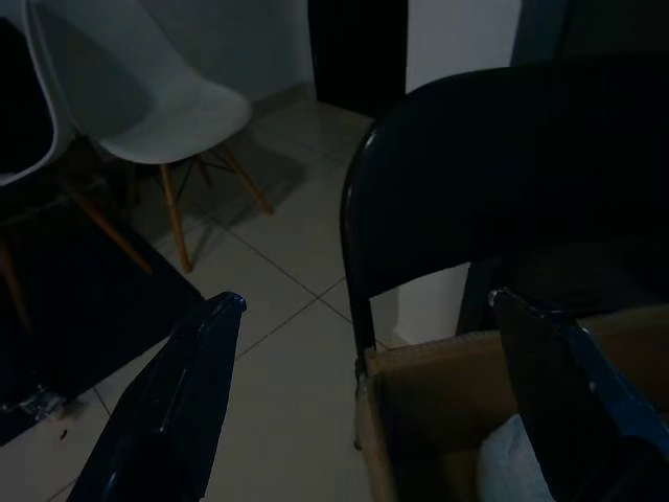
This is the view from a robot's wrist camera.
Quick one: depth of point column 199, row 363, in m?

0.079m

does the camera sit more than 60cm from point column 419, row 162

No

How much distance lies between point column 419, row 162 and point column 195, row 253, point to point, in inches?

40.9in

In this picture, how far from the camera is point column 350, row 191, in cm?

39.6cm

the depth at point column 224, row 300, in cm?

9.6cm

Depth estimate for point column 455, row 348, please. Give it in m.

0.351m

